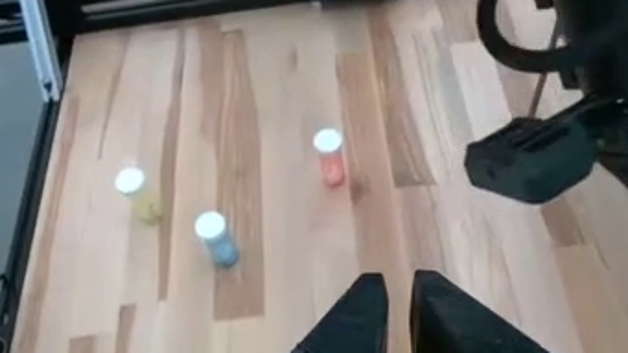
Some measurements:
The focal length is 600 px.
farther from camera: point (155, 136) or point (610, 107)?
Point (155, 136).
If I'm looking through this camera, how far away is point (190, 34)?
773 millimeters, roughly.
Would you say point (258, 4) sits under 1200 millimeters away from the camera? (Y/N)
Y.
What's the z-distance of point (85, 227) from the camera?
Maybe 621 millimeters.
